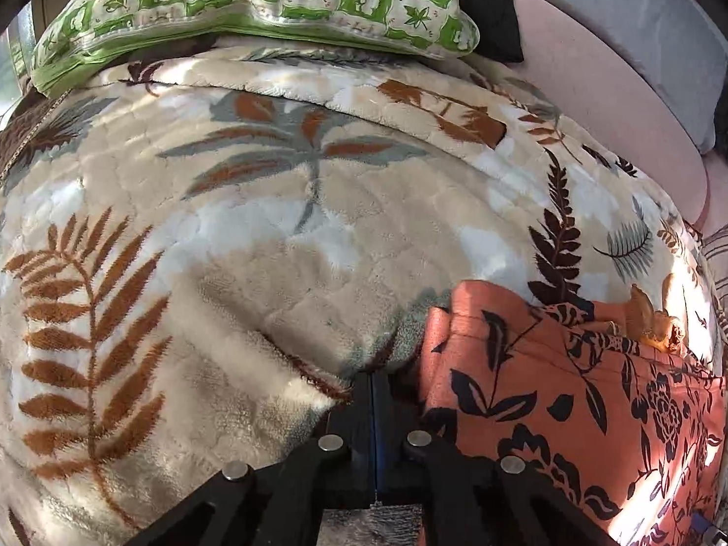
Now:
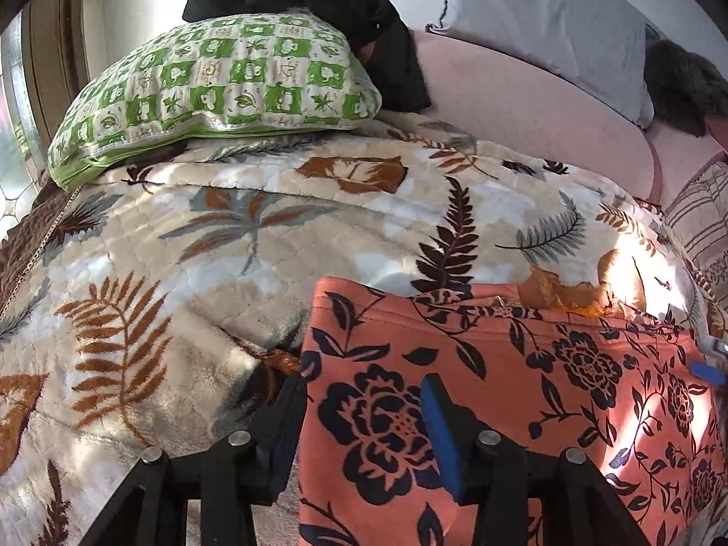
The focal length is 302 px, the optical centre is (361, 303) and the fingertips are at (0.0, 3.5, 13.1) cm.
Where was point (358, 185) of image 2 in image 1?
[459, 129]
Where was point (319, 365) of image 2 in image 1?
[453, 430]
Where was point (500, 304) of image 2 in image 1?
[613, 332]
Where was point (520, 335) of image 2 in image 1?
[629, 375]
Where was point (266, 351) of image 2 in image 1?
[343, 383]
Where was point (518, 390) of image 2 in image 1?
[626, 446]
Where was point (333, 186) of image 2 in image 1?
[428, 122]
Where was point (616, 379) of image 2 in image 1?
[678, 429]
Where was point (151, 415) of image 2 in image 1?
[145, 486]
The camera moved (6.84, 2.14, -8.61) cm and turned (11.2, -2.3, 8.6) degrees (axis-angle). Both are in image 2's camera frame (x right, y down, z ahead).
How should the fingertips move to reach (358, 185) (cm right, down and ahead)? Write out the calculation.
In image 1: (459, 129)
Lens distortion: too large to triangulate
Depth ≈ 30.1 cm
Right of the camera ≈ -0.3 cm
Down from the camera ≈ -12.5 cm
Offset = (right, down, depth) - fingertips = (-0.3, -12.5, 30.1) - (0.0, 3.5, 13.1) = (-0.3, -16.0, 17.0) cm
Between the fingers? no
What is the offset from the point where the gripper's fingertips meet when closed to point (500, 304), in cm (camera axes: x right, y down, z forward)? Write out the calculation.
In image 1: (613, 332)
Lens distortion: too large to triangulate
Depth ≈ 22.7 cm
Right of the camera ≈ 11.3 cm
Down from the camera ≈ 0.0 cm
Offset = (right, down, depth) - fingertips = (11.3, 0.0, 22.7) - (0.0, 3.5, 13.1) = (11.3, -3.5, 9.6) cm
Between the fingers? no
